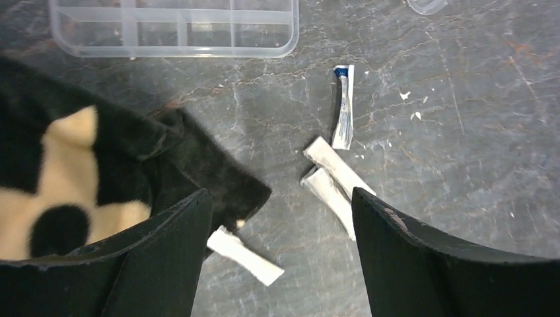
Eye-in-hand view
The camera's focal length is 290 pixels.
Prompt: Does the small white paper strip at 226,244 appear on the left or right relative to the tool tip?
Response: Measured against the claw, the small white paper strip at 226,244 lies left.

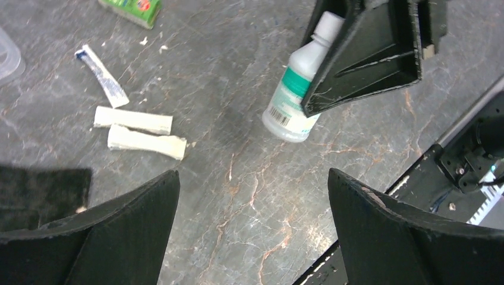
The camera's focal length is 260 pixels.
Prompt: Does the white bottle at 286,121 appear on the left or right relative to the tool tip?
Response: Measured against the claw, the white bottle lies right.

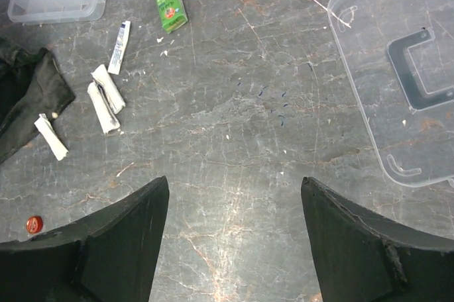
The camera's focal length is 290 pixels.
Prompt: Does the green carton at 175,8 appear on the left or right relative to the tool tip?
Response: Measured against the claw, the green carton lies left.

